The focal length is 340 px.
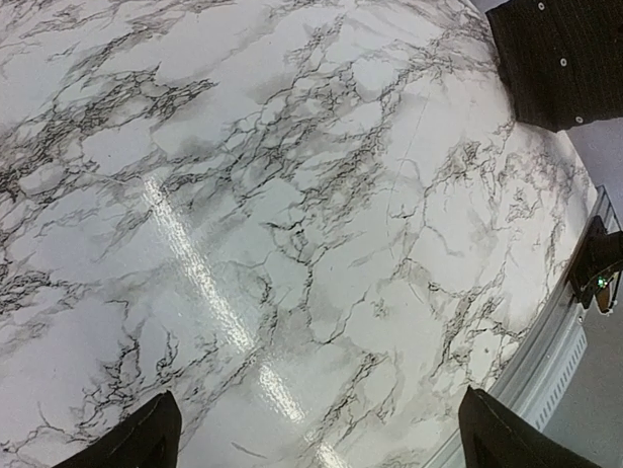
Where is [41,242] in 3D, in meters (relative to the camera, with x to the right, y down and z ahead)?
(-0.192, 0.005, 0.191)

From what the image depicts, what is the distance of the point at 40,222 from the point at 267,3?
1.024 ft

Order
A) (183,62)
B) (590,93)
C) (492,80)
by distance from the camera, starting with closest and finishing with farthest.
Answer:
(183,62) → (590,93) → (492,80)

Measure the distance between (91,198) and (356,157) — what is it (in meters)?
0.222

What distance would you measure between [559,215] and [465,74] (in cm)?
24.5

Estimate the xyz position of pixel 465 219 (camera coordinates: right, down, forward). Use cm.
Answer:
(15.9, -1.6, 32.8)

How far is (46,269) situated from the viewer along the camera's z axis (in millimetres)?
188

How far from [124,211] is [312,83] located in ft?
0.666

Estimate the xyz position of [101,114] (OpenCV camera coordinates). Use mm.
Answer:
(-169, -96, 228)

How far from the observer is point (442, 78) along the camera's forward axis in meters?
0.383

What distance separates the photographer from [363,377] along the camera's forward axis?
0.248m

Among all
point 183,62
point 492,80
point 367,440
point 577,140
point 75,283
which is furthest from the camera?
point 577,140

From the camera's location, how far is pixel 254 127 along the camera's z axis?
27.1 centimetres

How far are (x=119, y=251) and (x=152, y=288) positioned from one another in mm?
35

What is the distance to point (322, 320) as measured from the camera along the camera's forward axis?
0.249 meters

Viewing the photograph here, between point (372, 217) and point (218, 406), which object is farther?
point (372, 217)

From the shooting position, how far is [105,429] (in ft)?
0.577

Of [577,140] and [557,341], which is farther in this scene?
[577,140]

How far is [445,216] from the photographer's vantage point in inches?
12.56

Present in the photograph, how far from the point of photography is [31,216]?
19.2 cm

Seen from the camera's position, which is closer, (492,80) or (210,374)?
(210,374)

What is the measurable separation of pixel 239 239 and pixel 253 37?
20.5 cm

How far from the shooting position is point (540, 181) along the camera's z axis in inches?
16.08
